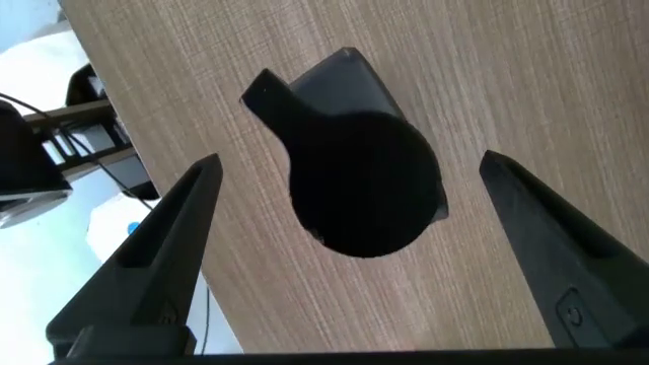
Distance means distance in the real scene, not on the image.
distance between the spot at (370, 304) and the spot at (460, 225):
7 cm
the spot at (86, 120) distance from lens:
62 cm
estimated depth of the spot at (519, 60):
16 cm
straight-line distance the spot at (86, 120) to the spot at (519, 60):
71 cm
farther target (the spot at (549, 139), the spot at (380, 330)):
The spot at (380, 330)
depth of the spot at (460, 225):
18 cm
